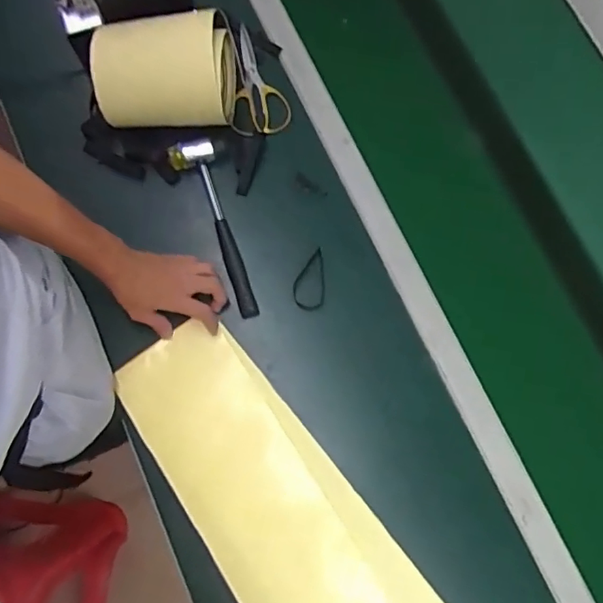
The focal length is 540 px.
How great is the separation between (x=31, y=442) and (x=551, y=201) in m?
0.701

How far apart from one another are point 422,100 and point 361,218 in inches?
11.86

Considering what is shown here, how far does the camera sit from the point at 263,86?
78.6 cm

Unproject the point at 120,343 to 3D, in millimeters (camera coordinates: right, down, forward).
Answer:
(-233, 54, 694)

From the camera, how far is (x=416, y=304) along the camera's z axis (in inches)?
28.46

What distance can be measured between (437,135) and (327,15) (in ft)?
1.071

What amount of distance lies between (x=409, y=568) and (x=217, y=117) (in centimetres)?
64.9

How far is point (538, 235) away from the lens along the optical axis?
756 mm

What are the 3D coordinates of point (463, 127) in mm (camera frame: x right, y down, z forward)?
(266, -285, 882)

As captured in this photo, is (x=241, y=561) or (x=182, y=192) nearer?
(x=241, y=561)

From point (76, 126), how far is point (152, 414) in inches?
17.33

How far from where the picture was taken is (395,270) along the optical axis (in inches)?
28.93

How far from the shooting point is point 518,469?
2.243ft

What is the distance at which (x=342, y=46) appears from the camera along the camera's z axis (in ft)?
3.334

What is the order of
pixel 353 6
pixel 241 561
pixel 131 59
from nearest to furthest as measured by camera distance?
pixel 241 561 → pixel 131 59 → pixel 353 6

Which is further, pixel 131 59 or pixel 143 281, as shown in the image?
pixel 131 59

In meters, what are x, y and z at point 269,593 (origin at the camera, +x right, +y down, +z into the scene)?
(-0.038, 0.355, 0.655)

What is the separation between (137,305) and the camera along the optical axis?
0.659 meters

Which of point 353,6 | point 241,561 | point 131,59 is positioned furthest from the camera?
point 353,6

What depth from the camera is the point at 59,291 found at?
0.605 m

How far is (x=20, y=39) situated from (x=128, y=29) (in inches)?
20.02

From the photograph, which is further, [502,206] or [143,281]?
[502,206]

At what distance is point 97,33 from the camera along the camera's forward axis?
723 mm
